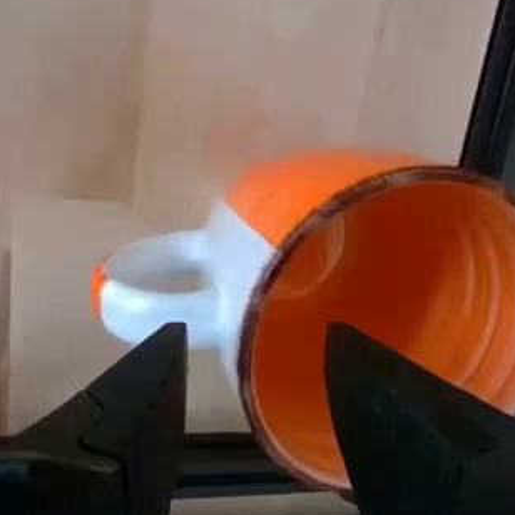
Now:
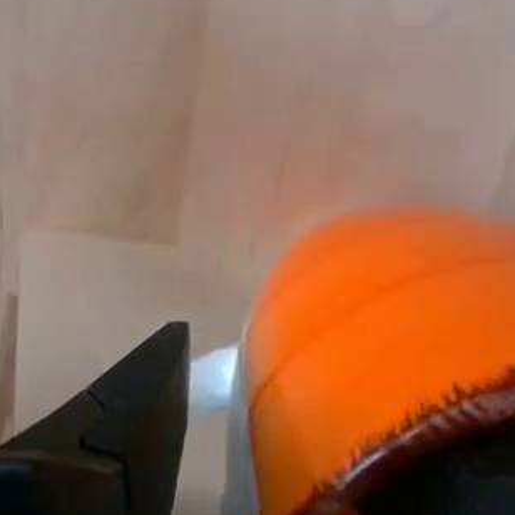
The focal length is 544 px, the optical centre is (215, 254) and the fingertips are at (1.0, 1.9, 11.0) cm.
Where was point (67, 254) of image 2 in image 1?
[50, 215]
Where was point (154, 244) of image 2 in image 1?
[115, 202]
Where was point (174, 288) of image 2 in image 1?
[132, 236]
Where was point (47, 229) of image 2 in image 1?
[32, 194]
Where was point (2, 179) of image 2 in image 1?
out of view
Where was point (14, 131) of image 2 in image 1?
[6, 121]
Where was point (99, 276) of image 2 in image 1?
[75, 231]
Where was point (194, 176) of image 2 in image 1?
[144, 149]
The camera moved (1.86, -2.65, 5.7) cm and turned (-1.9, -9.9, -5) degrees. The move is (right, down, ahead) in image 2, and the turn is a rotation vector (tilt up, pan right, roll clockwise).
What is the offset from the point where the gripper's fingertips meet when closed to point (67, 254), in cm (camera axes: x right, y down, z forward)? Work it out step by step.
Match in image 1: (50, 215)
Lens distortion: small
Corrected for the turn = (50, 215) rotated by (1.9, 9.9, 5) degrees = (153, 189)
Disparity in x = 153 − 67 = 86 px
Pixels from centre = 153 − 215 = -62 px
Depth = (focal length × move right − pixels from centre × move ahead) ÷ disparity = (544 × 1.86 − (-62) × 5.7) ÷ 86 = (1011.84 − (-353.4)) ÷ 86 = 1365.24 ÷ 86 = 15.9 cm
Right of the camera = (x − centre x) × depth ÷ focal length = (67 − 215) × 15.9 ÷ 544 = -4.3 cm
Down from the camera = (y − centre y) × depth ÷ focal length = (254 − 254) × 15.9 ÷ 544 = 0.0 cm
From the fingertips = (right, down, depth) − fingertips = (-4.3, 0.0, 15.9) − (1.0, 1.9, 11.0) = (-5.3, -1.9, 4.9) cm
Between the fingers? no
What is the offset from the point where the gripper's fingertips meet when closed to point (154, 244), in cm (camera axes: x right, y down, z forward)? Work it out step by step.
Match in image 1: (115, 202)
Lens distortion: small
Corrected for the turn = (115, 202) rotated by (1.9, 9.9, 5) degrees = (215, 180)
Disparity in y = 180 − 244 = -64 px
Pixels from centre = 180 − 254 = -74 px
Depth = (focal length × move down − pixels from centre × move ahead) ÷ disparity = (544 × (-2.65) − (-74) × 5.7) ÷ (-64) = (-1441.6 − (-421.8)) ÷ (-64) = -1019.8 ÷ (-64) = 15.9 cm
Right of the camera = (x − centre x) × depth ÷ focal length = (154 − 215) × 15.9 ÷ 544 = -1.8 cm
Down from the camera = (y − centre y) × depth ÷ focal length = (244 − 254) × 15.9 ÷ 544 = -0.3 cm
From the fingertips = (right, down, depth) − fingertips = (-1.8, -0.3, 15.9) − (1.0, 1.9, 11.0) = (-2.8, -2.2, 4.9) cm
Between the fingers? no
